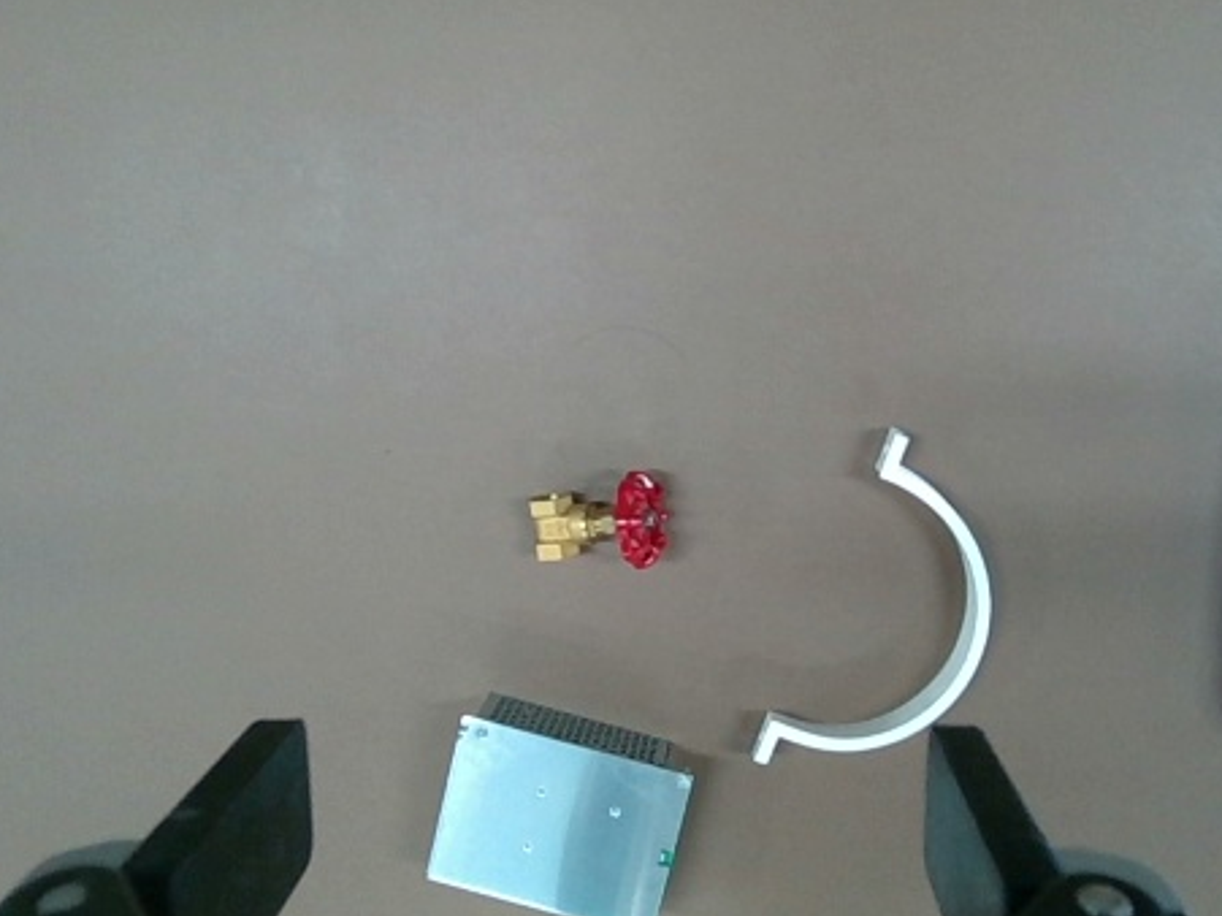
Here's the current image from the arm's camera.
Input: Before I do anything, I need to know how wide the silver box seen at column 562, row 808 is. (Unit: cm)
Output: ~12.8 centimetres
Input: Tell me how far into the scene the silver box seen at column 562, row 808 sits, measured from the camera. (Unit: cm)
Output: ~56.9 centimetres
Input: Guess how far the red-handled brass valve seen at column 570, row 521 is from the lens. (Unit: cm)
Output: ~57.1 centimetres
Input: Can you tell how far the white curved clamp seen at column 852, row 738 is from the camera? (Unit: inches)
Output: ~22.5 inches
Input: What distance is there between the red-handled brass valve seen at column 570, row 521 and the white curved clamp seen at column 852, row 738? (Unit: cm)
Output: ~19.4 centimetres
